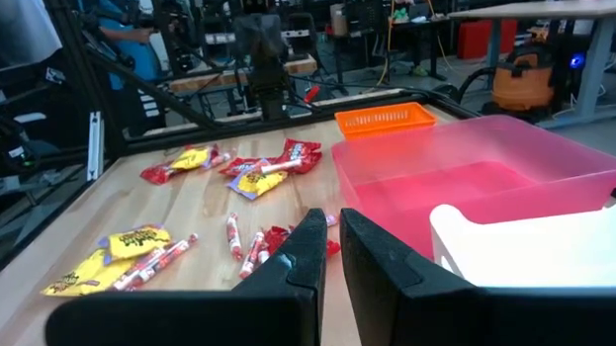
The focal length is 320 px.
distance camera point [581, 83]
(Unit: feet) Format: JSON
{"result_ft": 7.8}

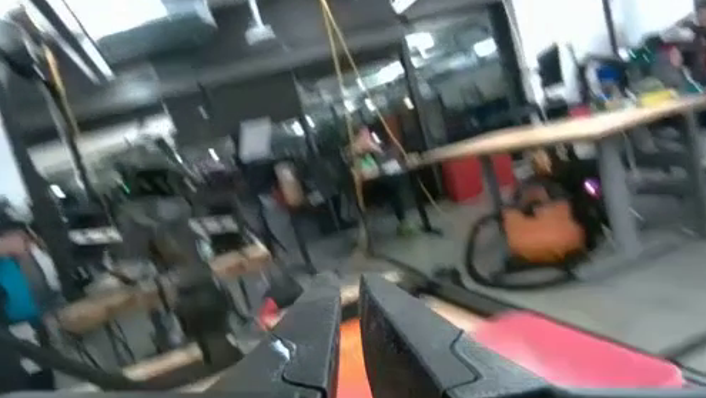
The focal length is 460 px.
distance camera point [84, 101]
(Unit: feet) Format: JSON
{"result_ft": 11.2}

